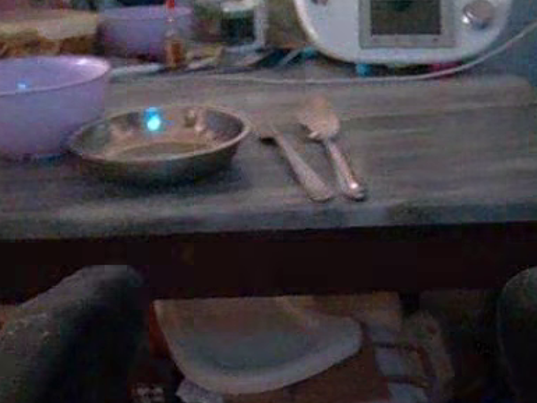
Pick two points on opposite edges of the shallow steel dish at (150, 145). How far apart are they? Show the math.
Actual size ≈ 13.1 cm
Edge pixels: (70, 149), (240, 141)
Size in the image = sqrt((240 - 70)^2 + (149 - 141)^2) = 170 px
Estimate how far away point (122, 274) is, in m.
0.095
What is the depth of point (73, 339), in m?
0.072
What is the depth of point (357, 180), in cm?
43.3
